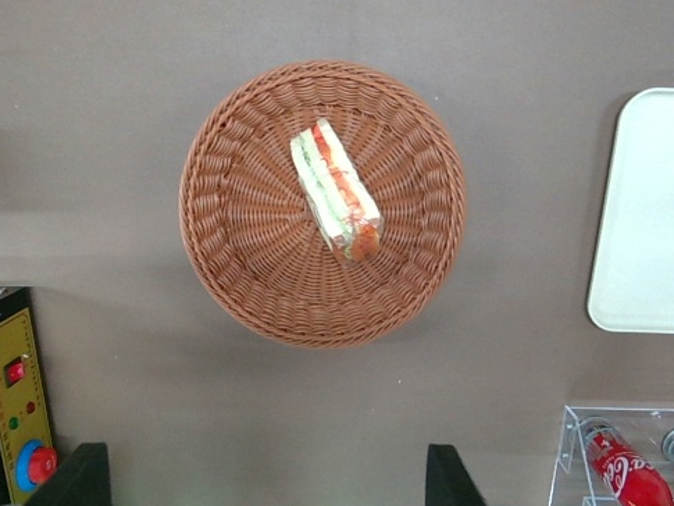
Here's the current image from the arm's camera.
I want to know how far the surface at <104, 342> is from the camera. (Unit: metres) about 0.647 metres
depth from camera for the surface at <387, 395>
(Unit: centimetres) about 66.0 centimetres
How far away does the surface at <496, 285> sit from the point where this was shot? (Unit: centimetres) about 62.9 centimetres
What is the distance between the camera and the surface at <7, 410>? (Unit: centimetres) about 57.0 centimetres
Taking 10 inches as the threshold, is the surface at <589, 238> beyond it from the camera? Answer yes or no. yes
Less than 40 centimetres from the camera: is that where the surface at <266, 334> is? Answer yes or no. no
